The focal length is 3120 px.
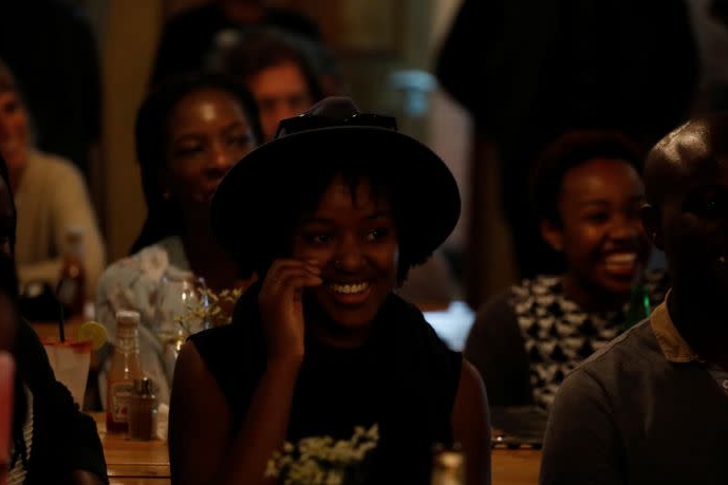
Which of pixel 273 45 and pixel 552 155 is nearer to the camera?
pixel 552 155

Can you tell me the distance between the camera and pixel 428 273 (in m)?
12.3

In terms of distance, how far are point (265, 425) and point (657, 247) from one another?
1126 millimetres

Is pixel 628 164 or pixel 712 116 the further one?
pixel 628 164

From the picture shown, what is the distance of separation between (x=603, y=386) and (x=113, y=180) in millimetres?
9895

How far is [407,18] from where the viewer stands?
55.6 feet

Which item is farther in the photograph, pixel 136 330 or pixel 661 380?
pixel 136 330

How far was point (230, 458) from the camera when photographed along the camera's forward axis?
17.7 feet

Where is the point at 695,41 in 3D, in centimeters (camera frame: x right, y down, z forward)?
(137, -83, 1286)

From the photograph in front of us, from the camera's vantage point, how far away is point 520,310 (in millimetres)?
8343

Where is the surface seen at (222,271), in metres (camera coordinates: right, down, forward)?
(-0.36, 0.07, 7.83)

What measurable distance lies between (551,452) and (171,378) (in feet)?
5.57

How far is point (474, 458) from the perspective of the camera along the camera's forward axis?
18.8 feet

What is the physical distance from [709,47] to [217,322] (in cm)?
800

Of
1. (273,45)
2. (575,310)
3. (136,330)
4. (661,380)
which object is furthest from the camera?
(273,45)

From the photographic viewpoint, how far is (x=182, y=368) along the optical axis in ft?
18.9

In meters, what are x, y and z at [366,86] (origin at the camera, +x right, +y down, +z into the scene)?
(0.01, -0.85, 16.89)

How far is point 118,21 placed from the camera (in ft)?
50.8

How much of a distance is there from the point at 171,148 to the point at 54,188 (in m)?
3.07

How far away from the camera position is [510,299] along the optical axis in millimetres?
8438

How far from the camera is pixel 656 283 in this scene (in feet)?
25.9

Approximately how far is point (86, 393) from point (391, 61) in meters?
9.67

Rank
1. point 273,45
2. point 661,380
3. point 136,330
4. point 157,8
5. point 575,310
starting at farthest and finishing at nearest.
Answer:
1. point 157,8
2. point 273,45
3. point 575,310
4. point 136,330
5. point 661,380
